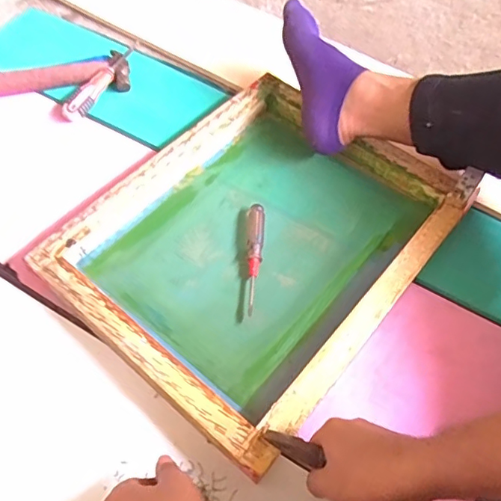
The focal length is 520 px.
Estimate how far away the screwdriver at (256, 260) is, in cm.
67.9
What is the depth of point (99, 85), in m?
0.816
